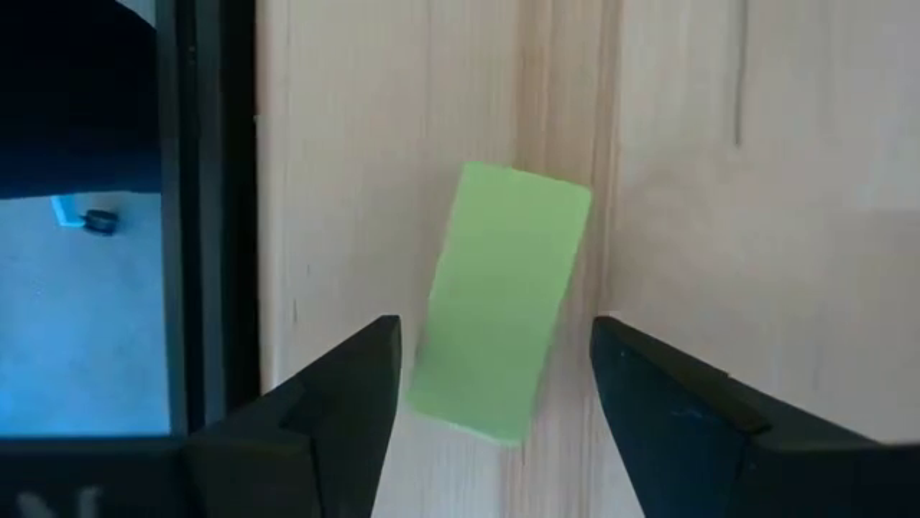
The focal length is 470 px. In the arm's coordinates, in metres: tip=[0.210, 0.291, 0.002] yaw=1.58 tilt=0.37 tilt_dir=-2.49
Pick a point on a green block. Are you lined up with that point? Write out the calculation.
Green block: pixel (519, 215)
Where the gripper would land: (506, 337)
Error right in the image ≈ 0.003 m
Error up in the image ≈ 0.028 m
Image right, in the arm's axes = (cos(yaw), sin(yaw)) = (cos(1.58), sin(1.58)) = (-0.009, 1.000)
Image up, in the arm's axes = (-sin(yaw), cos(yaw)) = (-1.000, -0.009)
Move = error right × image right + error up × image up = 0.003 × (-0.009, 1.000) + 0.028 × (-1.000, -0.009) = (-0.028, 0.003) m
Target = tip + move = (0.210, 0.291) + (-0.028, 0.003) = (0.182, 0.294) m
Distance to move = √((-0.028)² + 0.003²) = 0.028 m
Lined up (within 0.02 m)? 0.028 ≥ 0.02, so no
